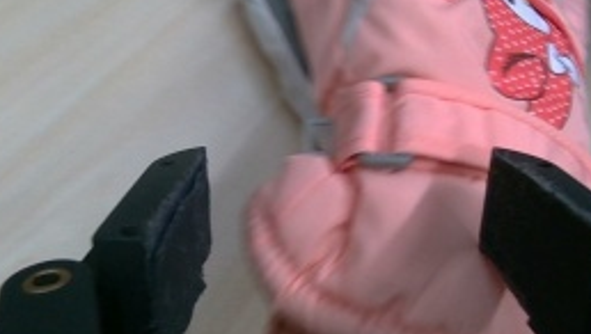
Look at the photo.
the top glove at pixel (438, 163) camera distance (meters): 0.111
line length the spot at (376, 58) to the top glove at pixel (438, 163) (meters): 0.043
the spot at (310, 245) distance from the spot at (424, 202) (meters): 0.031
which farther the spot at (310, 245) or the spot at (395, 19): spot at (395, 19)
